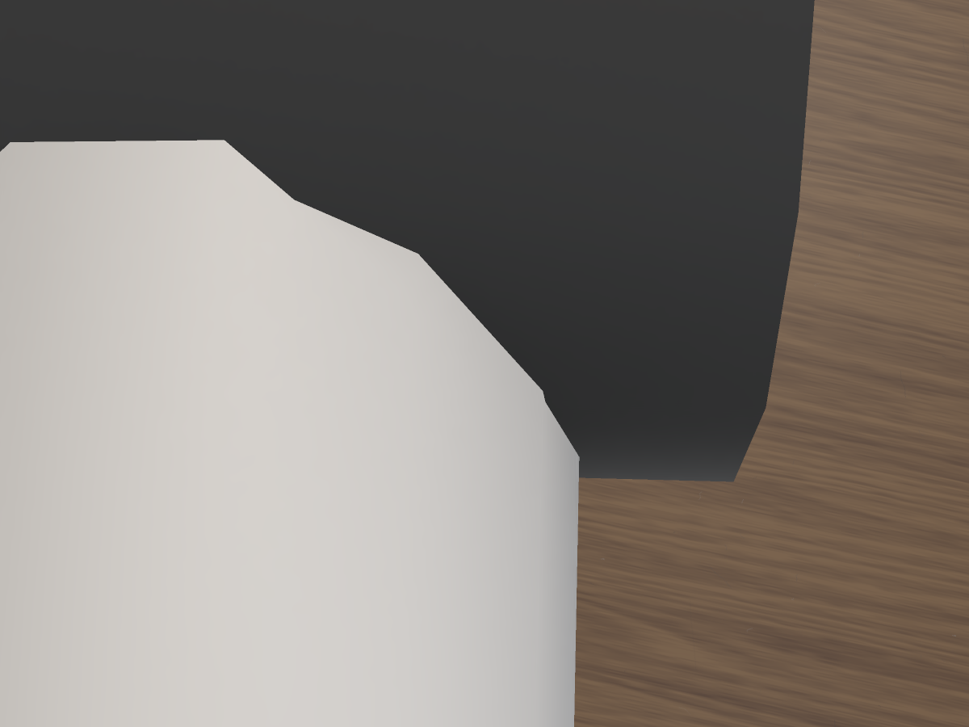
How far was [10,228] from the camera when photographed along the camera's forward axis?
167mm

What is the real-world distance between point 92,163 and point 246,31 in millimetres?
18

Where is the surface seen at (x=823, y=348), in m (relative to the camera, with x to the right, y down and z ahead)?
(0.231, -0.010, 1.329)

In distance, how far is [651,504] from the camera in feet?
4.309

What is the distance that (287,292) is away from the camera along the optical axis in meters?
0.168

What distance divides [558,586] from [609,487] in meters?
1.129

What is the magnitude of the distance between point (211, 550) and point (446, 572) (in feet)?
0.073

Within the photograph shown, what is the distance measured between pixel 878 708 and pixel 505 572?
3.823ft

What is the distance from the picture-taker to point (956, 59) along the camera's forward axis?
1.358 m

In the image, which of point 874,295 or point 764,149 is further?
point 874,295

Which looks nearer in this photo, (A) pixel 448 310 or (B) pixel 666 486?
(A) pixel 448 310

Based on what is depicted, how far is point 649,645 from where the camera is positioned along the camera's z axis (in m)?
1.300

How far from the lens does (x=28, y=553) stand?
0.160 meters

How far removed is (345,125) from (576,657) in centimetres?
115.3

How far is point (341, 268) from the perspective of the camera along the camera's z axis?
0.561ft

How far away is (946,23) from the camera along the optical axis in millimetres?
1362

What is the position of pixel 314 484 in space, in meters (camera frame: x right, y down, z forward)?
(-0.014, 0.010, 0.166)

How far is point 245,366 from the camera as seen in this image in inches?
6.50

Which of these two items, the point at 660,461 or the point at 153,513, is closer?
the point at 153,513

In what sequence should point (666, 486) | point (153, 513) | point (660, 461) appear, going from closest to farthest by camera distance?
point (153, 513) → point (660, 461) → point (666, 486)

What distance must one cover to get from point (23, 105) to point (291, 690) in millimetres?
55

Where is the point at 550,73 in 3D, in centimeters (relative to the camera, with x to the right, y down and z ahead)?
(0.6, -2.5, 16.7)

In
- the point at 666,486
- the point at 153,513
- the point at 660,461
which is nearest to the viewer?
the point at 153,513
